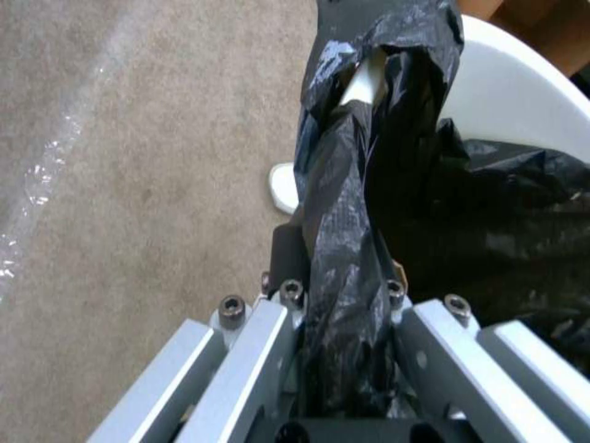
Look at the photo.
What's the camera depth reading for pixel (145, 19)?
about 580 mm
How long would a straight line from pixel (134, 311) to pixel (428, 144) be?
about 420 mm
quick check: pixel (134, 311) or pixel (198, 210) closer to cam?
pixel (134, 311)
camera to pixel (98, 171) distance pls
about 462 mm
